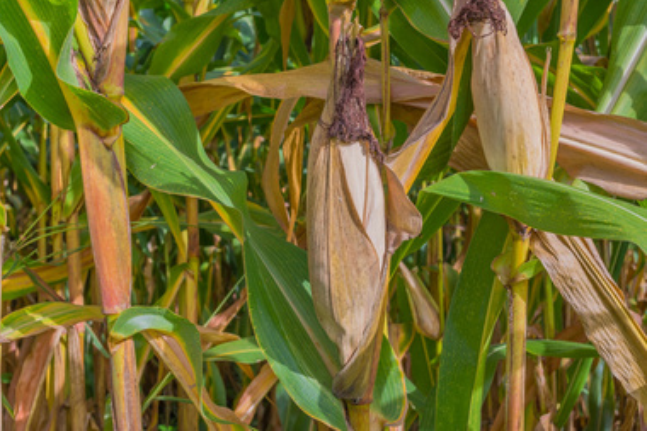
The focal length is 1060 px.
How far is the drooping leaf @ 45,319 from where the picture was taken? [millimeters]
~952 mm

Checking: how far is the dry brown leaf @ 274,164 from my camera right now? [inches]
~41.7 in

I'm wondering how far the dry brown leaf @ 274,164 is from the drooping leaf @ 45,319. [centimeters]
~27.2 cm

